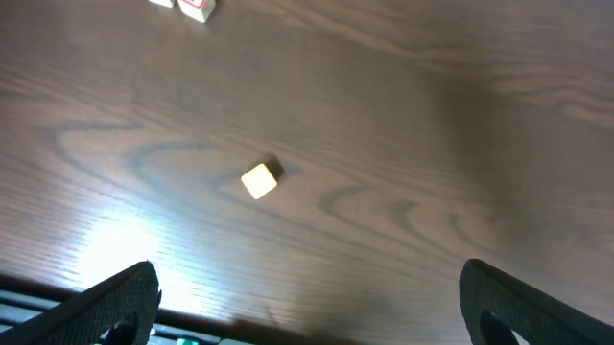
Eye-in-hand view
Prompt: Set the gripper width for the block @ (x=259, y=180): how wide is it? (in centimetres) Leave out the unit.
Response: 3.2

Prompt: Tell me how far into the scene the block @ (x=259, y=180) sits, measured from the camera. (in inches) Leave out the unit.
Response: 13.8

